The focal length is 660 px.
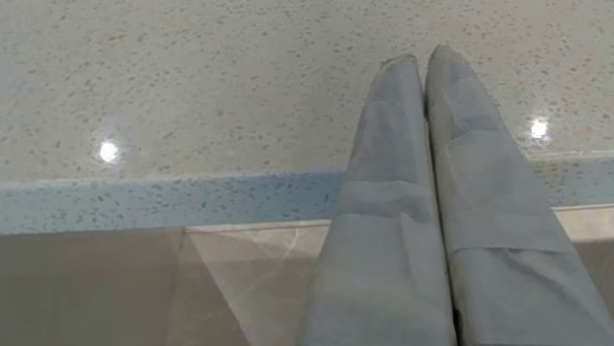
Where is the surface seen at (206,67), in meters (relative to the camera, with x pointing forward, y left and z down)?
(0.370, 0.056, -0.060)

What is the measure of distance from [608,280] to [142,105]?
1.09 m

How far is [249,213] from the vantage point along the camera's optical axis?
327 millimetres

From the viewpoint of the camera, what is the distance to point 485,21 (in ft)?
1.26

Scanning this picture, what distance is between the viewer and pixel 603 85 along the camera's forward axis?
1.117ft

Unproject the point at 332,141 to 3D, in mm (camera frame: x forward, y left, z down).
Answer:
(324, -13, -16)

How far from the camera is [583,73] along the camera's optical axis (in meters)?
0.35

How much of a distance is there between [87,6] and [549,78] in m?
0.28

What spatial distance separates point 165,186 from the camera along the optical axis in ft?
1.04

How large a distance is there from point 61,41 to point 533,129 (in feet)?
0.90

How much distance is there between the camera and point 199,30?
15.47 inches

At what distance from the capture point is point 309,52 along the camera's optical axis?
14.70 inches

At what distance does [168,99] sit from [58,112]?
57 millimetres

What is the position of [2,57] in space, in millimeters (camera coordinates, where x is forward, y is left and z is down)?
(388, 175, -67)

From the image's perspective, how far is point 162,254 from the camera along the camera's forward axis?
1223 mm

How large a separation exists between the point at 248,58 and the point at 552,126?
170mm

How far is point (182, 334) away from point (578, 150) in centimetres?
104.2

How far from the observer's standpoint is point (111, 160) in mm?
327
